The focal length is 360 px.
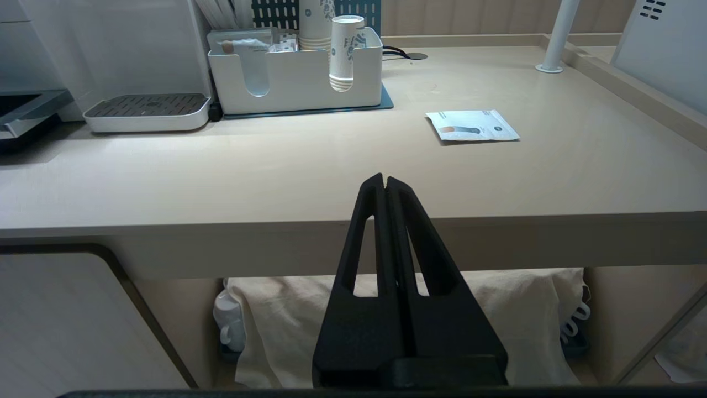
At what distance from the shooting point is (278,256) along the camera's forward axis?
1.440ft

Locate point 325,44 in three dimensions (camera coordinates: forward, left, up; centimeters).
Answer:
(59.9, 4.5, 26.7)

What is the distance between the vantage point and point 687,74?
575mm

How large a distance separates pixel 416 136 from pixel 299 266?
0.877 feet

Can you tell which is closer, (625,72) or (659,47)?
(659,47)

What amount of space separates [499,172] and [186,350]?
1.931ft

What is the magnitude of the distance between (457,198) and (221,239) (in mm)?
283

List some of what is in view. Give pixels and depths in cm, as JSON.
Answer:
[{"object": "counter", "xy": [275, 166], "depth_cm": 49.4}]

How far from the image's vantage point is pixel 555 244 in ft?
1.426

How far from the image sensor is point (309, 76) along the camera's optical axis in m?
0.589

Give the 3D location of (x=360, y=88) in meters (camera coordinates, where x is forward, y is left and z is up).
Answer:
(0.613, -0.014, 0.197)

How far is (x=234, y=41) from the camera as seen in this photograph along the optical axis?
1.851 feet

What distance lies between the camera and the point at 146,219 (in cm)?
41.2

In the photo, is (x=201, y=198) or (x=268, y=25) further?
(x=268, y=25)

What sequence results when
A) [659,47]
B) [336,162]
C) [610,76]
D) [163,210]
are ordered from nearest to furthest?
[163,210]
[336,162]
[659,47]
[610,76]

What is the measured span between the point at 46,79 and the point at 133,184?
0.273 meters

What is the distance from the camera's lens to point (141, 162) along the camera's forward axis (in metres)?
0.511

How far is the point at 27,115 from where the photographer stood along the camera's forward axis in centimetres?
49.9
